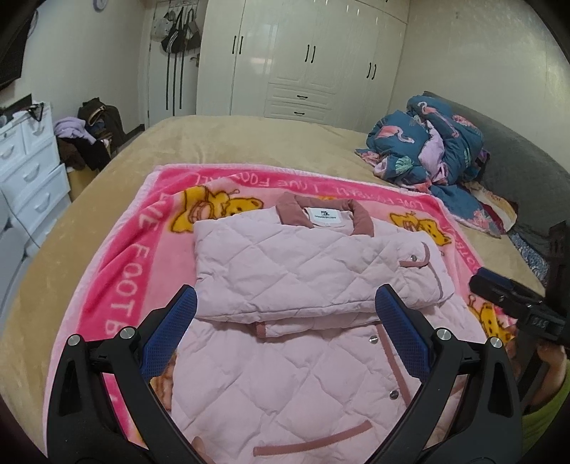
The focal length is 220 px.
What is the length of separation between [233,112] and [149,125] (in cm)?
148.6

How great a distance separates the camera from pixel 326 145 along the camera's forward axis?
3.746 feet

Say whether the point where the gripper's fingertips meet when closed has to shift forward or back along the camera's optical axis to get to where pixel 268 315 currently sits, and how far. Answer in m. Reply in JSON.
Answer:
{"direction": "forward", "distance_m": 0.130}

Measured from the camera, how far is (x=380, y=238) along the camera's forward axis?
0.398m

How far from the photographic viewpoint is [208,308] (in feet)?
0.862

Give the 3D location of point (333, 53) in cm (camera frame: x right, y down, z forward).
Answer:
(55.5, -198.1, 187.4)

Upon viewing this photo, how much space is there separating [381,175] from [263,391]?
90.4cm

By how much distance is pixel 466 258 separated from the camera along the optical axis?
514mm

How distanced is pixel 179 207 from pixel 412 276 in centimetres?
50.8

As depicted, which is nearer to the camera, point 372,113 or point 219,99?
point 219,99

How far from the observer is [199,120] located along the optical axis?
1216mm

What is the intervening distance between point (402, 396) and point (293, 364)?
172 millimetres

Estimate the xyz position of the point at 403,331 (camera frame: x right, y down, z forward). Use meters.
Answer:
(0.050, 0.044, 0.075)

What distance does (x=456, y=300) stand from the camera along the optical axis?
34.8 centimetres

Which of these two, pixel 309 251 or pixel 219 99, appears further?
pixel 219 99

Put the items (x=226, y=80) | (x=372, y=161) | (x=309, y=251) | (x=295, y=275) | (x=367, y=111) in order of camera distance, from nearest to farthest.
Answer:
(x=295, y=275) → (x=309, y=251) → (x=372, y=161) → (x=226, y=80) → (x=367, y=111)

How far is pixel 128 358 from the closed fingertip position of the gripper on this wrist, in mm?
97

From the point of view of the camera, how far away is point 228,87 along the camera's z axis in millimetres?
2001

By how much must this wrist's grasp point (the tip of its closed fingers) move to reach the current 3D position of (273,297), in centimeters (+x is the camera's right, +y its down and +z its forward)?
(-1.4, 5.5, 13.9)

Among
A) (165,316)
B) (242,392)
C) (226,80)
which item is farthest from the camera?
(226,80)

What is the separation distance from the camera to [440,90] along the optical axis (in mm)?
1493

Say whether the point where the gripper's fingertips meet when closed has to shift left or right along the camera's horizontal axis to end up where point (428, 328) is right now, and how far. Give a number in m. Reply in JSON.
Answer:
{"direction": "right", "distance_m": 0.058}

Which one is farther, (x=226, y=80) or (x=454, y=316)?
(x=226, y=80)

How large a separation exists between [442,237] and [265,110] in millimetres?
2292

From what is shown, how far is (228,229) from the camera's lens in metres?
0.355

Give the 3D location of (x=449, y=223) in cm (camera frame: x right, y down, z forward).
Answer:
(63.4, -1.6, 66.9)

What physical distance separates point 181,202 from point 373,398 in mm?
526
